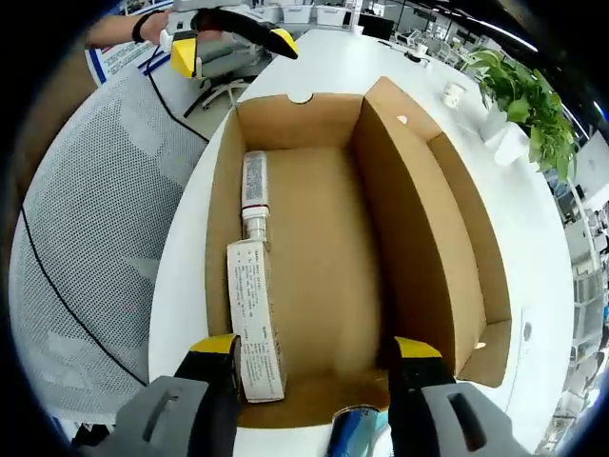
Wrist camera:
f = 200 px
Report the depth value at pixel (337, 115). 20.6 cm.
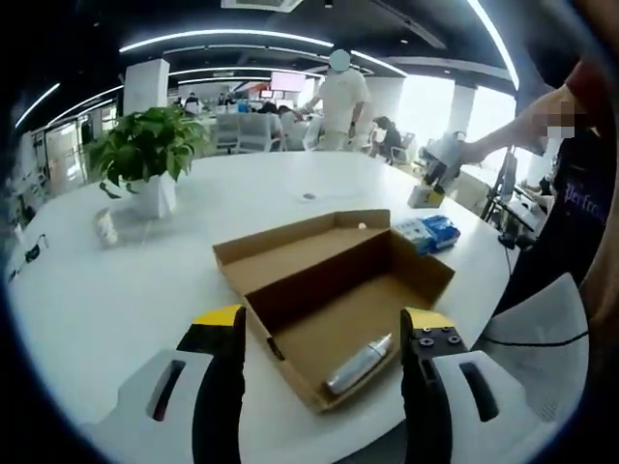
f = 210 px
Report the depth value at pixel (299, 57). 453.3 cm.
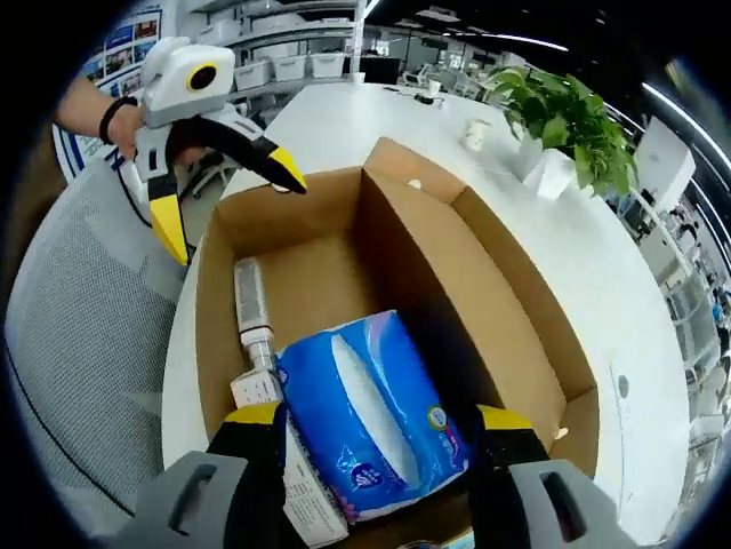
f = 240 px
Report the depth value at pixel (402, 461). 11.7 cm.
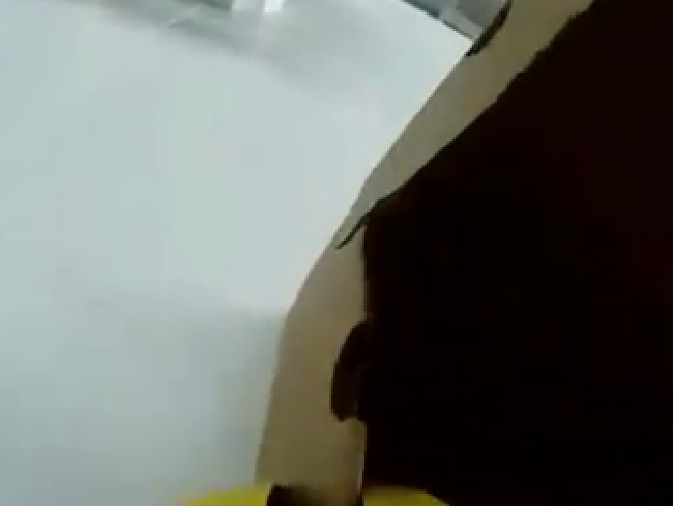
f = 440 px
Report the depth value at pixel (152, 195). 22.7 cm.
